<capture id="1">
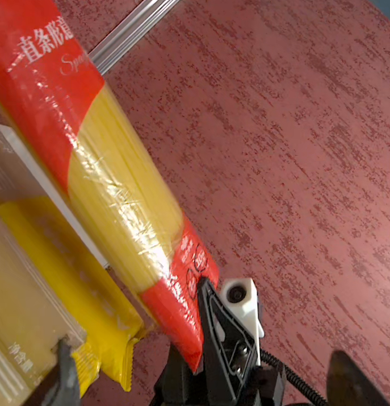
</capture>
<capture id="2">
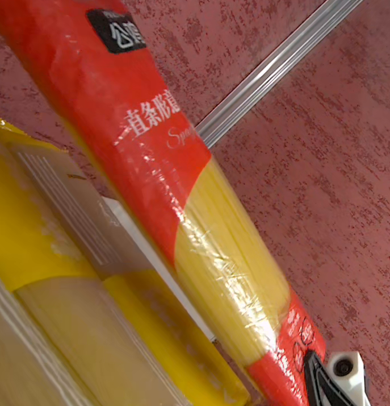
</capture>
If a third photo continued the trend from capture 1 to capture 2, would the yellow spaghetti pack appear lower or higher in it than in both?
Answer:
Lower
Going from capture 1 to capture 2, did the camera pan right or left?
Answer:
Left
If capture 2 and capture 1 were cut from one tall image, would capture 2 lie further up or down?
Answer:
Up
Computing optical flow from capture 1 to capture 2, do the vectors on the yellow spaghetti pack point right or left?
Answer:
Right
